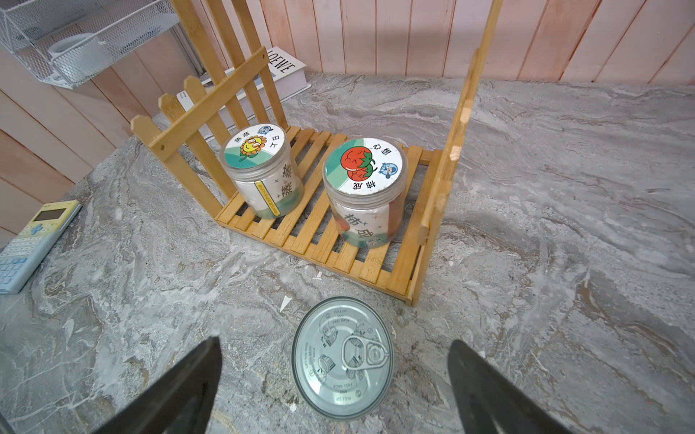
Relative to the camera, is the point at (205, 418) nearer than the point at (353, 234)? Yes.
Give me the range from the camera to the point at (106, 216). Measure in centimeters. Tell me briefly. Roughly 44.4 centimeters.
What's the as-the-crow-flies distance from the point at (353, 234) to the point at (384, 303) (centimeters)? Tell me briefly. I'd say 8.0 centimeters.
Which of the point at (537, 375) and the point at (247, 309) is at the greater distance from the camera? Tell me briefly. The point at (247, 309), by depth.
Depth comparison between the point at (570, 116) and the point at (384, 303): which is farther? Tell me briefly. Farther: the point at (570, 116)
